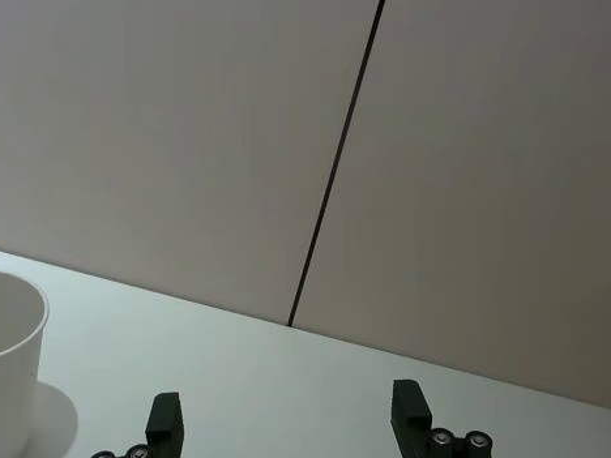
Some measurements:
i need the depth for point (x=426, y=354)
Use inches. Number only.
20.0
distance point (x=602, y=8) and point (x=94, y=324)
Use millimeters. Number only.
459
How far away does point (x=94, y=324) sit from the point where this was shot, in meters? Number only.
0.443
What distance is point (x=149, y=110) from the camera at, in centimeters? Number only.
42.4
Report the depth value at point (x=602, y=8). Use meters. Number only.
0.362
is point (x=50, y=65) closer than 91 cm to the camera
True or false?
true
